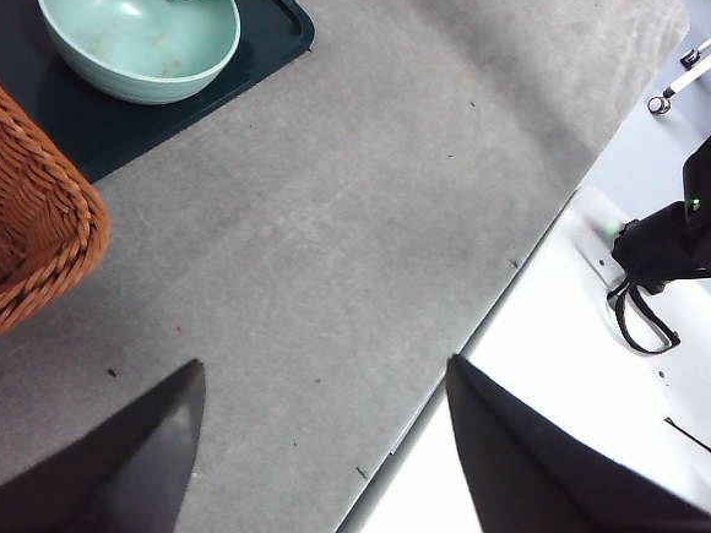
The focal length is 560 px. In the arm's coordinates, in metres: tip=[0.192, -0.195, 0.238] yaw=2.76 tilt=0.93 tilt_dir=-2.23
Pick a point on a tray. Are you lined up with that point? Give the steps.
Tray: at (110, 124)
Where the gripper would land if it went straight down: (191, 483)
Error right in the image ≈ -0.081 m
Error up in the image ≈ 0.212 m
Image right, in the arm's axes = (cos(yaw), sin(yaw)) = (cos(2.76), sin(2.76)) = (-0.928, 0.372)
Image up, in the arm's axes = (-sin(yaw), cos(yaw)) = (-0.372, -0.928)
Move = error right · image right + error up · image up = -0.081 · (-0.928, 0.372) + 0.212 · (-0.372, -0.928) = (-0.004, -0.227) m
New position = tip + move = (0.192, -0.195) + (-0.004, -0.227) = (0.188, -0.422) m
Length of the move = √((-0.004)² + (-0.227)²) = 0.227 m
Lined up (within 0.02 m)? 0.227 ≥ 0.02, so no
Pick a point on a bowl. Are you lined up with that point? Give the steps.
Bowl: at (141, 26)
Where the gripper would land if it went straight down: (191, 483)
Error right in the image ≈ -0.075 m
Error up in the image ≈ 0.296 m
Image right, in the arm's axes = (cos(yaw), sin(yaw)) = (cos(2.76), sin(2.76)) = (-0.928, 0.372)
Image up, in the arm's axes = (-sin(yaw), cos(yaw)) = (-0.372, -0.928)
Move = error right · image right + error up · image up = -0.075 · (-0.928, 0.372) + 0.296 · (-0.372, -0.928) = (-0.041, -0.303) m
New position = tip + move = (0.192, -0.195) + (-0.041, -0.303) = (0.151, -0.498) m
Length of the move = √((-0.041)² + (-0.303)²) = 0.306 m
Lined up (within 0.02 m)? 0.306 ≥ 0.02, so no
